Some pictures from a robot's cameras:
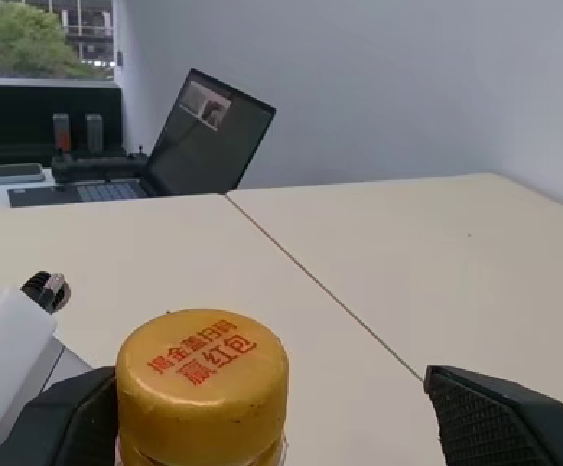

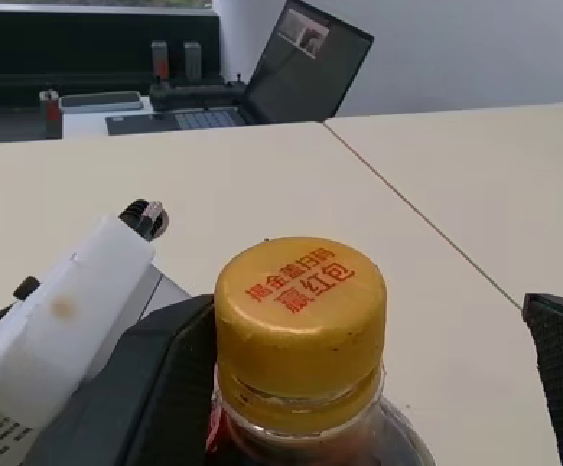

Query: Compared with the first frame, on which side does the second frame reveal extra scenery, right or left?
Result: Left.
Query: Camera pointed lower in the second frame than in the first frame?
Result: Yes.
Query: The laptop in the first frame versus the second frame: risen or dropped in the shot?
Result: Dropped.
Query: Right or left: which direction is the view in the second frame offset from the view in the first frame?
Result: Left.
